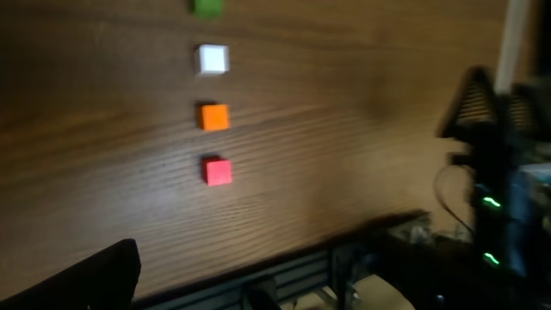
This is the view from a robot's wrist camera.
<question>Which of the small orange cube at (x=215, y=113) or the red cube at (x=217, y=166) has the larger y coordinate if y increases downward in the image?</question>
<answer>The red cube.</answer>
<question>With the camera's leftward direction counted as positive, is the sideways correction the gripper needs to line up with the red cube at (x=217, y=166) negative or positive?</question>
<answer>Positive.</answer>
